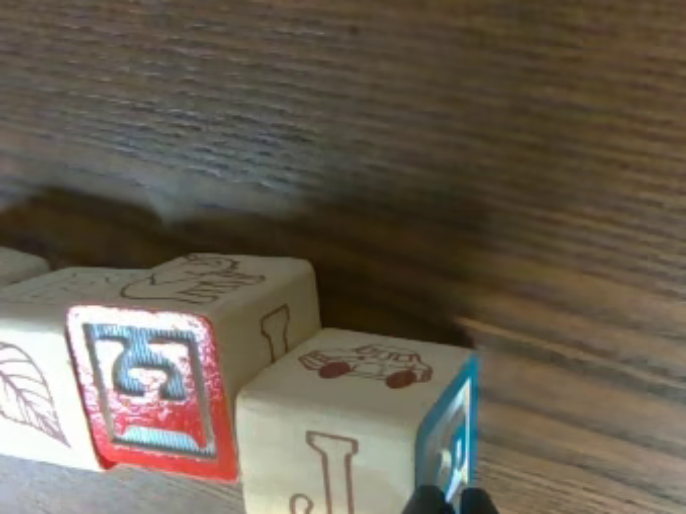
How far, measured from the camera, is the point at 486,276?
111 mm

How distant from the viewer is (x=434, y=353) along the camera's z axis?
112mm

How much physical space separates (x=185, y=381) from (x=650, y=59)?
0.280 feet

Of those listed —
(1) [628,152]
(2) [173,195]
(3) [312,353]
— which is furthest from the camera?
(2) [173,195]

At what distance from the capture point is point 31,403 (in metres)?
0.12

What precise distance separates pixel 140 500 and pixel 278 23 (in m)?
0.12

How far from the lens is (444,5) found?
10.3 cm

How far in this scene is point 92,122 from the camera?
142mm

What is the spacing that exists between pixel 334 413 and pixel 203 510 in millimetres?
81

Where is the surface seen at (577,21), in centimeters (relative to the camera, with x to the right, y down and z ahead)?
(3.5, -3.5, 9.4)

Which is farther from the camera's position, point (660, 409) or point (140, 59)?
point (140, 59)

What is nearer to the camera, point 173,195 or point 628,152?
point 628,152

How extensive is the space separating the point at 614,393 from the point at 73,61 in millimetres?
121

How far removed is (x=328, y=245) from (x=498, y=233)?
0.107ft

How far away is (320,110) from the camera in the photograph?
0.12m

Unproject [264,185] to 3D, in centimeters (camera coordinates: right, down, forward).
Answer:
(-1.4, -1.3, 12.7)

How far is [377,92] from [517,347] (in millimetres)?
50

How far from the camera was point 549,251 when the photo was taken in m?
0.10

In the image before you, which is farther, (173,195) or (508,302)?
(173,195)

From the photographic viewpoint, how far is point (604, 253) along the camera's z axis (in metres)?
0.10

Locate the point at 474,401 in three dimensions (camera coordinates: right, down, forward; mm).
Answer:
(24, 26, 116)

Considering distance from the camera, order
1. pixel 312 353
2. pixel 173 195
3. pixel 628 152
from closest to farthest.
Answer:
pixel 628 152
pixel 312 353
pixel 173 195

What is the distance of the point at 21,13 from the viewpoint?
143 mm
